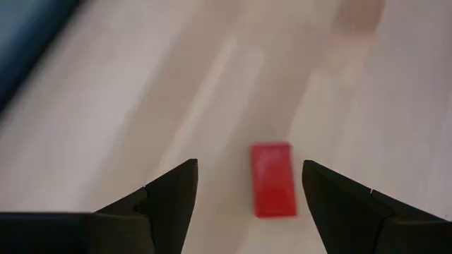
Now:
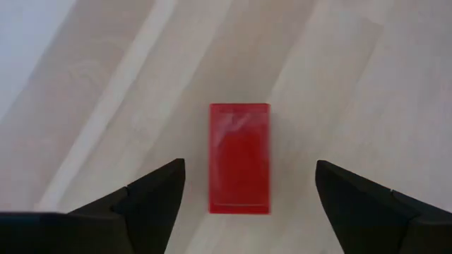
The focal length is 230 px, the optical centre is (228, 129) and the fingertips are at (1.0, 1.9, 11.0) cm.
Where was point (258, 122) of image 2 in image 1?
[283, 157]
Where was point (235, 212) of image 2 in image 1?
[274, 216]
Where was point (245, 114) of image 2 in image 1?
[274, 153]
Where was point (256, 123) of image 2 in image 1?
[282, 158]
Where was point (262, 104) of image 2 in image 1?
[285, 146]
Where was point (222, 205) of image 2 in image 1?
[265, 212]
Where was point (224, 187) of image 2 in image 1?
[265, 200]
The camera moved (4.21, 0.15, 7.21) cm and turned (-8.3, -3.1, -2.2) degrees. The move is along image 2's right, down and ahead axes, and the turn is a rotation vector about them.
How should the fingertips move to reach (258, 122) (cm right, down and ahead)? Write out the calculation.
Same point in image 1: (283, 157)
Lens distortion: small
Without the rotation = (283, 157) rotated by (8.3, 3.1, 2.2) degrees = (295, 126)
Disparity in x = 295 - 258 = 37 px
Pixels from centre = 295 - 228 = 67 px
Depth = (focal length * move right - pixels from centre * move ahead) / disparity = (230 * 4.21 - 67 * 7.21) / 37 = (968.3 - 483.07) / 37 = 485.23 / 37 = 13.1 cm
Right of the camera = (x - centre x) * depth / focal length = (258 - 228) * 13.1 / 230 = 1.7 cm
Down from the camera = (y - centre y) * depth / focal length = (122 - 129) * 13.1 / 230 = -0.4 cm
From the fingertips = (right, down, depth) - fingertips = (1.7, -0.4, 13.1) - (1.0, 1.9, 11.0) = (0.7, -2.3, 2.1) cm
Between the fingers? no
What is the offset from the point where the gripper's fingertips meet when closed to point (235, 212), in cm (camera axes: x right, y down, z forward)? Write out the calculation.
Same point in image 1: (274, 216)
Lens distortion: small
Without the rotation = (274, 216) rotated by (8.3, 3.1, 2.2) degrees = (282, 182)
Disparity in x = 282 - 235 = 47 px
Pixels from centre = 282 - 228 = 54 px
Depth = (focal length * move right - pixels from centre * move ahead) / disparity = (230 * 4.21 - 54 * 7.21) / 47 = (968.3 - 389.34) / 47 = 578.96 / 47 = 12.3 cm
Right of the camera = (x - centre x) * depth / focal length = (235 - 228) * 12.3 / 230 = 0.4 cm
Down from the camera = (y - centre y) * depth / focal length = (212 - 129) * 12.3 / 230 = 4.4 cm
From the fingertips = (right, down, depth) - fingertips = (0.4, 4.4, 12.3) - (1.0, 1.9, 11.0) = (-0.6, 2.5, 1.3) cm
Between the fingers? no
